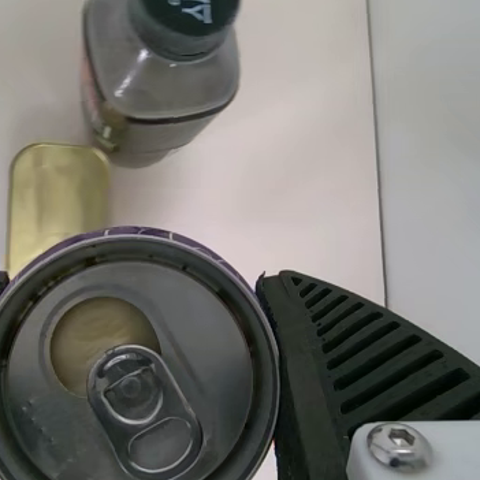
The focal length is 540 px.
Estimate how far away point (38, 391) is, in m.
0.097
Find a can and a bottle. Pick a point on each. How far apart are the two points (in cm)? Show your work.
Can: pixel (126, 378), depth ≈ 9.5 cm
Bottle: pixel (160, 62), depth ≈ 20.8 cm
Difference in the image plane ≈ 9.6 cm
Depth difference = 20.8 - 9.5 = 11.3 cm
Distance = sqrt(difference in the image plane^2 + depth difference^2) = sqrt(9.6^2 + 11.3^2) = 14.8 cm
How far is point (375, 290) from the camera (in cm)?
37.5
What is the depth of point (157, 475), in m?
0.094
